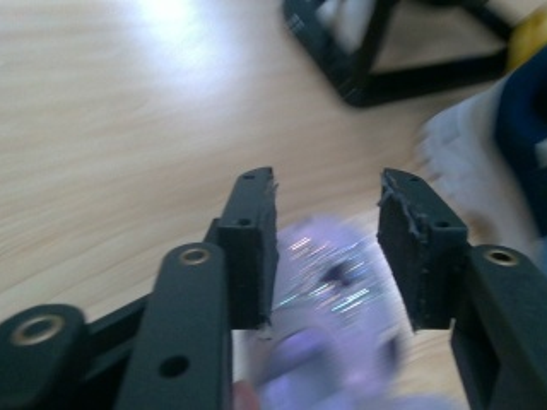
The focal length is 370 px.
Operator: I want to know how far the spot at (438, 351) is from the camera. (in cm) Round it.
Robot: 19 cm.
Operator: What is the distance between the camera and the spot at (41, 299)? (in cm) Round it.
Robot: 19 cm.
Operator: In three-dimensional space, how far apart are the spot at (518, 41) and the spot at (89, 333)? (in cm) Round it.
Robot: 26 cm.
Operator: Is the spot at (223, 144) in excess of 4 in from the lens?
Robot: Yes.
